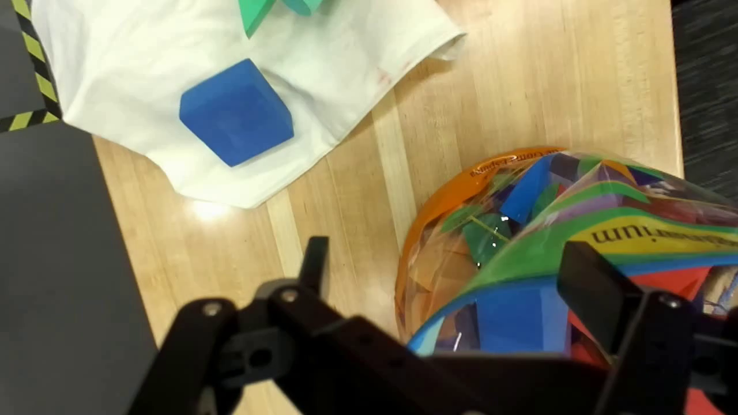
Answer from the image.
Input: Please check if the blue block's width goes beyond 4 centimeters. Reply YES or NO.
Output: YES
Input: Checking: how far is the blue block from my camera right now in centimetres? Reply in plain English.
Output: Close to 38.2 centimeters.
